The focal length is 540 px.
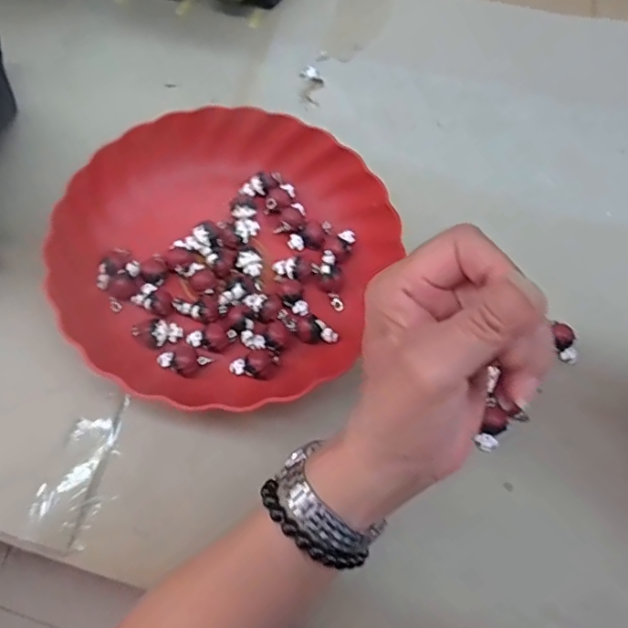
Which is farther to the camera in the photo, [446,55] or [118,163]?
[446,55]

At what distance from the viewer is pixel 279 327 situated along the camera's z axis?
0.385m

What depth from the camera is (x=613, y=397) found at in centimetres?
41.8

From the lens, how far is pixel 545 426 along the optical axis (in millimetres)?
402

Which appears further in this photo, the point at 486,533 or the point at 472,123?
the point at 472,123

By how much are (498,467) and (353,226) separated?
0.629ft

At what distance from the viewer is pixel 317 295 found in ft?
1.344

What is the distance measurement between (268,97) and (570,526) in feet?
1.365

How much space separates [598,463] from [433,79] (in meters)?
0.359

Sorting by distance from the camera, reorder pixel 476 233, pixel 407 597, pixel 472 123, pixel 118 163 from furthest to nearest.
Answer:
pixel 472 123, pixel 118 163, pixel 407 597, pixel 476 233

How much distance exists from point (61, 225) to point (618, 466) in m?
0.410

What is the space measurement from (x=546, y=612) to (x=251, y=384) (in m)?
0.215

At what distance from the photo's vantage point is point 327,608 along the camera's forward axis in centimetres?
34.9

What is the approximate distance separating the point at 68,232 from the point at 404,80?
355 millimetres

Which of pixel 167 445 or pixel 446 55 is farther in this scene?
pixel 446 55

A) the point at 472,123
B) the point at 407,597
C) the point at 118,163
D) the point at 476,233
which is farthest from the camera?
the point at 472,123

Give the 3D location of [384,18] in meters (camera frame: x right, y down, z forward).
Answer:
(0.071, -0.309, 0.555)

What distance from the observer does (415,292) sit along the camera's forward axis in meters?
0.246

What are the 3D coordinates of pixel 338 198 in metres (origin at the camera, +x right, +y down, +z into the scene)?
(0.016, -0.093, 0.430)

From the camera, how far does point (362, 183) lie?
1.366 feet

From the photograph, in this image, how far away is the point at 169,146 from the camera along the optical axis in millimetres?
420

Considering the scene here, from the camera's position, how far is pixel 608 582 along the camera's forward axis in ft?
1.219

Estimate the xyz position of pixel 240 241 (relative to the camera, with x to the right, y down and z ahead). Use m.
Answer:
(-0.059, -0.058, 0.414)
